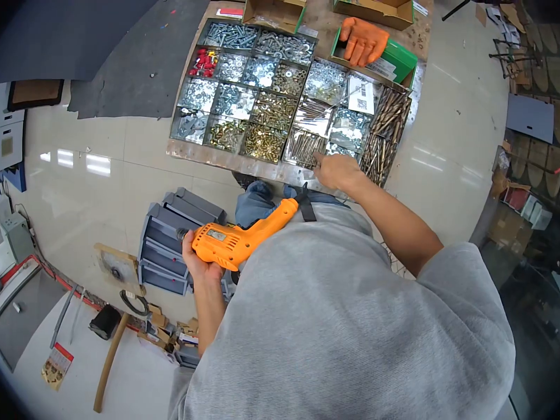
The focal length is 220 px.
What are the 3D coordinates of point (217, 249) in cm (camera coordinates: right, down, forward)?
(-12.2, 7.7, 40.8)

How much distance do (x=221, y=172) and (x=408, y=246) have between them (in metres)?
1.102

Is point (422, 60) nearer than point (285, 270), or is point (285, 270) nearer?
point (285, 270)

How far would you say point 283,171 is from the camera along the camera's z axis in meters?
0.593

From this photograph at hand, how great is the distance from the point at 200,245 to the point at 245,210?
31.4 cm

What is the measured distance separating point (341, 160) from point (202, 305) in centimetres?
43.2

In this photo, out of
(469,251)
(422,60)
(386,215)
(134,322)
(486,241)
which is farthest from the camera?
(134,322)

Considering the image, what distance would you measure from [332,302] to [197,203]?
3.839ft

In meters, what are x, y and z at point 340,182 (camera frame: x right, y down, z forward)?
(0.120, -0.054, 0.415)

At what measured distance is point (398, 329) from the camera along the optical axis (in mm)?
154

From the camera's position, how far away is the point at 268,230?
0.428m

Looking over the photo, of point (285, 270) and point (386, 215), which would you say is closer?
point (285, 270)

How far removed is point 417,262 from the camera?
0.317m

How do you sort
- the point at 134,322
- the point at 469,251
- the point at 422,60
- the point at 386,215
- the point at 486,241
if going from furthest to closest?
the point at 134,322
the point at 486,241
the point at 422,60
the point at 386,215
the point at 469,251

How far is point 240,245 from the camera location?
0.409 meters

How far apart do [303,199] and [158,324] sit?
2.115m

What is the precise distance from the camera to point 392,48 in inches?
13.47

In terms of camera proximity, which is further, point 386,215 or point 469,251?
point 386,215

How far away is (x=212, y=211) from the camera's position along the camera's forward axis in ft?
4.114

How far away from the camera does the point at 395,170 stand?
3221 mm

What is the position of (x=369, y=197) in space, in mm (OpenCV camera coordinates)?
(164, -22, 372)

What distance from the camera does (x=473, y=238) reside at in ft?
5.051

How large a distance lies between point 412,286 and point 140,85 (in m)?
1.617
